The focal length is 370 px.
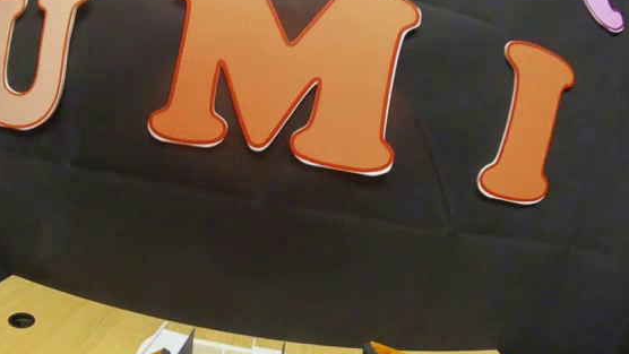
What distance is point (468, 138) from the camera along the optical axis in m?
0.506

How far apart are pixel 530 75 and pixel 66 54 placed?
2.432 ft

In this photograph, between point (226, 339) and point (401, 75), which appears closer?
point (401, 75)

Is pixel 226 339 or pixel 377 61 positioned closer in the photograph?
pixel 377 61

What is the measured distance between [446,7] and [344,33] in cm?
16.9

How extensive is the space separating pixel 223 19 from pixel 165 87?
0.466 feet

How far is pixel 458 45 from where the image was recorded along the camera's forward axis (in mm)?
475

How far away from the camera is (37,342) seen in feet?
1.340

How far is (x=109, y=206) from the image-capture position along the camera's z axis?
537 mm

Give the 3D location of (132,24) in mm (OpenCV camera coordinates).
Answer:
(-267, -276, 467)

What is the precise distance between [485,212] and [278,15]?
1.481ft

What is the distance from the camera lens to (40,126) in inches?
19.49

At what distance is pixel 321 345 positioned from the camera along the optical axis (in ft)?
1.984

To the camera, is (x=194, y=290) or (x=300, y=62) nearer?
(x=300, y=62)

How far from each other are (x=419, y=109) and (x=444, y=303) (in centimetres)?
37.8

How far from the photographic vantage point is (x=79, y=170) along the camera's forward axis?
0.519 m

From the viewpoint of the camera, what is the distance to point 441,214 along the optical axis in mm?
535

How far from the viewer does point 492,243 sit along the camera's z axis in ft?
1.791

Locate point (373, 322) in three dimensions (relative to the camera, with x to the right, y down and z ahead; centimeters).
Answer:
(11.4, 28.9, 59.7)

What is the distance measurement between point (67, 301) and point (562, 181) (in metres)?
0.957

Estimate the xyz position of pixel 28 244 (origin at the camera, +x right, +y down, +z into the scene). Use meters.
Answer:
(-0.564, 0.148, 0.551)
